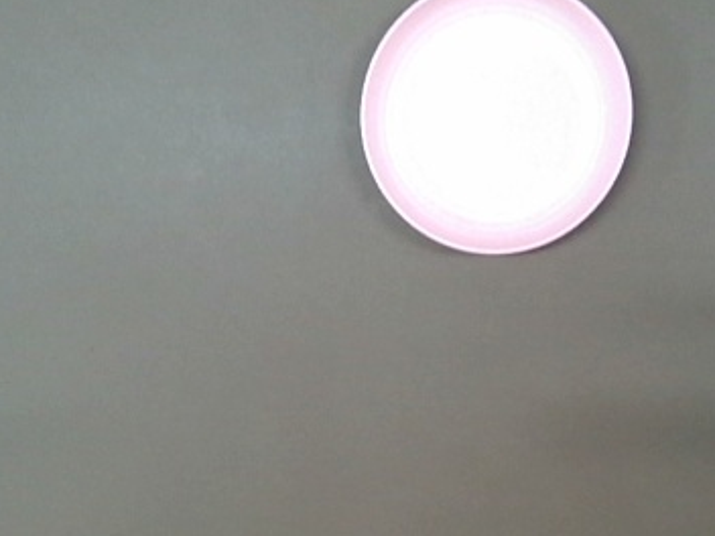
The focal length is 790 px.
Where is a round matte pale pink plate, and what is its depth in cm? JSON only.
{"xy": [496, 90], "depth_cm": 58.6}
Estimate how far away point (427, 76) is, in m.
0.58
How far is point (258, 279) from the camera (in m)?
0.63
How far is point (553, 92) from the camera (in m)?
0.58
